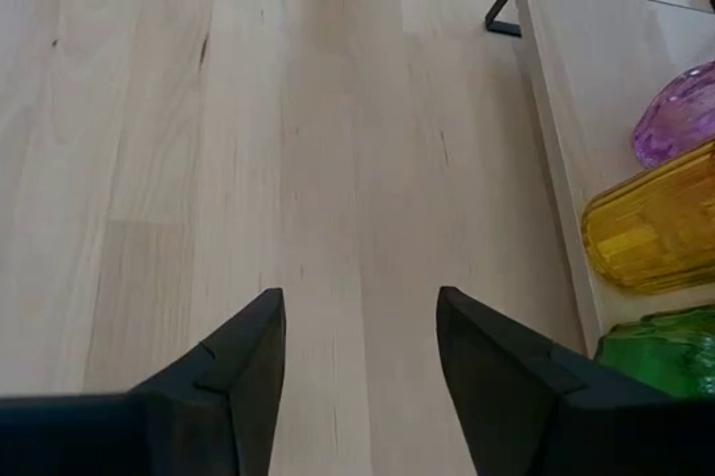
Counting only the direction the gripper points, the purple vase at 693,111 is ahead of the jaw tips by 14.9 cm.
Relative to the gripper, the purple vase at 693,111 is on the right.
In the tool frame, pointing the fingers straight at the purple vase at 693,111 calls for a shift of 19.5 cm to the right and 3.9 cm up.
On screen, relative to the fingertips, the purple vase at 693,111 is higher.
